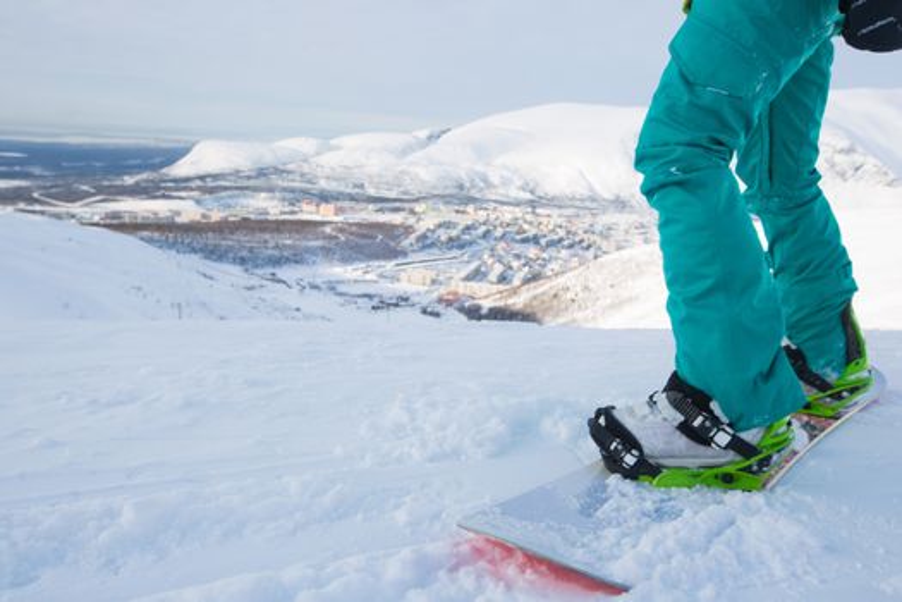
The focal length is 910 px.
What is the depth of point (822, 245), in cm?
197.6
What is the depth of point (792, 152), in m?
1.909
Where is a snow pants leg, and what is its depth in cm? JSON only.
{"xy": [799, 214], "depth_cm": 196.1}
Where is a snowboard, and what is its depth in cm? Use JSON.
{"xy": [598, 511], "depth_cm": 141.7}
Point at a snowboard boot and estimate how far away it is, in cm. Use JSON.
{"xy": [686, 442], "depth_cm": 151.8}
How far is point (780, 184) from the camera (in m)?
1.943
